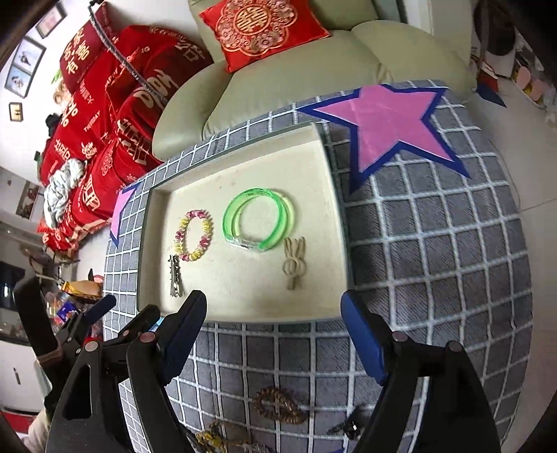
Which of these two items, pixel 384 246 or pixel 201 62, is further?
pixel 201 62

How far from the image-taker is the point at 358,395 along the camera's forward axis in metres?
0.156

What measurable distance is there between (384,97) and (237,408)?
0.460 metres

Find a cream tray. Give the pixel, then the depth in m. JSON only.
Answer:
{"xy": [244, 307], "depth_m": 0.230}

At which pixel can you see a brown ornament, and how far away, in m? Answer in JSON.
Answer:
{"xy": [279, 406], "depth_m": 0.183}

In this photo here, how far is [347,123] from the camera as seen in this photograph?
240mm

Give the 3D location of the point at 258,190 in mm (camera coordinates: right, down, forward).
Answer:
(-17, -57, 249)

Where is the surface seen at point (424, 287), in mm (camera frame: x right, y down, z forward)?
(143, 46, 161)

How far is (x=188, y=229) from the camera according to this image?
0.297 m

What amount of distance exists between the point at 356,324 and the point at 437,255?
14.1 centimetres

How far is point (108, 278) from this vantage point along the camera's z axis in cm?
38.9

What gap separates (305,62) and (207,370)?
0.727 meters

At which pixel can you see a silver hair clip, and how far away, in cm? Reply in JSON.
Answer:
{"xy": [175, 275], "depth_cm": 28.1}

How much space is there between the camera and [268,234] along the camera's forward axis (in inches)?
9.45

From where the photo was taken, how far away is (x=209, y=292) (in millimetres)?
253

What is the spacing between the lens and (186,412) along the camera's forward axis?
0.731 ft

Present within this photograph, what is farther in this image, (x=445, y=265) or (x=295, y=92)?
(x=295, y=92)

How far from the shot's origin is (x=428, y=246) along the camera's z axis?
0.170 metres

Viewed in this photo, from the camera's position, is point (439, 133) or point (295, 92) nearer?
point (439, 133)

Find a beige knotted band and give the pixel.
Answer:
(295, 263)

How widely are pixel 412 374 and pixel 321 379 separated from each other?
0.156 meters

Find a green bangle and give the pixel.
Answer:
(259, 218)
